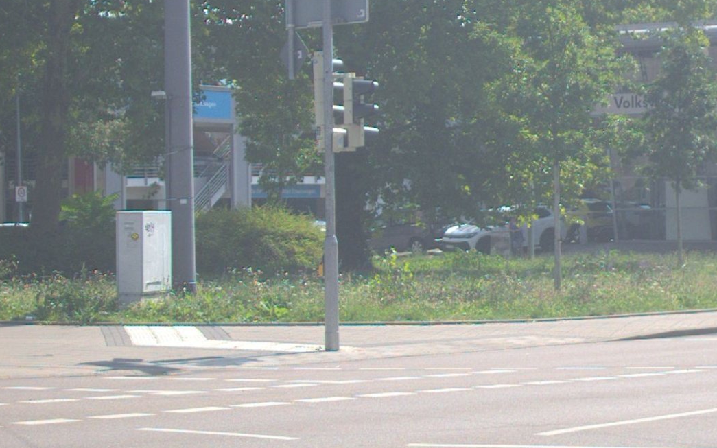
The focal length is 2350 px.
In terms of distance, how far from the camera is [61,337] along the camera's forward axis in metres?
27.4

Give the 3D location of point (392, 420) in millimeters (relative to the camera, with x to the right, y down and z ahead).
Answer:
(239, 1346, 16252)

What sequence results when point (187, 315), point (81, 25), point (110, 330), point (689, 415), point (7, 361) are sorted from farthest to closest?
point (81, 25)
point (187, 315)
point (110, 330)
point (7, 361)
point (689, 415)

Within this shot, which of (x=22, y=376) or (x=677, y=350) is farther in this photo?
(x=677, y=350)

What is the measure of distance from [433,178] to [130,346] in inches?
1096

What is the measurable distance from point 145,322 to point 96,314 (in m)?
1.25

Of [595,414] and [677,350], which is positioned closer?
[595,414]

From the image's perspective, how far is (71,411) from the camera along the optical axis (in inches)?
691

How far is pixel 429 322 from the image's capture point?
1182 inches

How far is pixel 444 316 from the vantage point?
3095 cm

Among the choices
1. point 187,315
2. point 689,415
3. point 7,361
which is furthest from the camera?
point 187,315

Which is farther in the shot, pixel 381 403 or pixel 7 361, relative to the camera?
pixel 7 361

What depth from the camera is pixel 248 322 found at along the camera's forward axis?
29.6 metres

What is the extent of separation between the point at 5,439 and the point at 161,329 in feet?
43.2

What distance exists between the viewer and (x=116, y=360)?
24.7 metres

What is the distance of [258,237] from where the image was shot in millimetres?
57482

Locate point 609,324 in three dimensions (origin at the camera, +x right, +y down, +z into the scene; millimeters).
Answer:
(3253, 1294, 30330)

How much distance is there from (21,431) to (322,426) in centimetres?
203

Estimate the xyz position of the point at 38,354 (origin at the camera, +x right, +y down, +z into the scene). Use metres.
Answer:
(-3.44, 1.39, 25.40)

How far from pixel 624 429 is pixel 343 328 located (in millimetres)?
13788

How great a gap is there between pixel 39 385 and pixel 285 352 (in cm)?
526

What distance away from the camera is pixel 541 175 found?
56028 mm

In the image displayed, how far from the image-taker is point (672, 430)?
15347 mm
